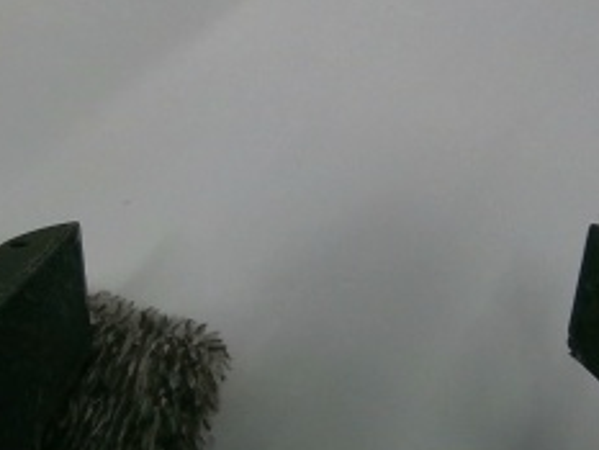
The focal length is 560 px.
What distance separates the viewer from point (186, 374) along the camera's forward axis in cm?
9.9

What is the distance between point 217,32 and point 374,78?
57 mm

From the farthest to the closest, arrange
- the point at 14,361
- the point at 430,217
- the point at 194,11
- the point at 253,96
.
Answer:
the point at 194,11 > the point at 253,96 > the point at 430,217 > the point at 14,361

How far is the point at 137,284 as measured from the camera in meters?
0.137

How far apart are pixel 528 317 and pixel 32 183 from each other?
0.135 m

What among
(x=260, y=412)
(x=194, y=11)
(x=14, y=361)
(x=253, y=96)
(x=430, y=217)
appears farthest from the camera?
(x=194, y=11)

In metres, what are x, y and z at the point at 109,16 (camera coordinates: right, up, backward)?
(-0.069, 0.075, -0.196)

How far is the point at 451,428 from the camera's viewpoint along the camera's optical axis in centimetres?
11.4

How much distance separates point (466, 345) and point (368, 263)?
2.9 cm

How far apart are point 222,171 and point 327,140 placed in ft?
0.101

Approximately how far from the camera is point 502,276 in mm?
131

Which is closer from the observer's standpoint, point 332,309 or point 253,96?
point 332,309

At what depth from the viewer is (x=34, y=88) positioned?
7.04 inches

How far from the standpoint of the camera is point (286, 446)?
115 millimetres

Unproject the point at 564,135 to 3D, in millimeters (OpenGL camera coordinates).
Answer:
(71, 24, -152)

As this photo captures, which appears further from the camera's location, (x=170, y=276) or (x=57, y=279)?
(x=170, y=276)

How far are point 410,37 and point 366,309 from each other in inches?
3.74

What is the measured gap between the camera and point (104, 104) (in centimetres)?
17.2

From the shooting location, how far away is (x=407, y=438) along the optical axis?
11.4 cm

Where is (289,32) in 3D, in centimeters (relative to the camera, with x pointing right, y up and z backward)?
(-0.4, 6.4, -18.4)

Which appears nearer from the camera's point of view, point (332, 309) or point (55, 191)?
point (332, 309)

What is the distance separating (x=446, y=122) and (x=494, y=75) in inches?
0.94

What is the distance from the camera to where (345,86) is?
16.8 cm
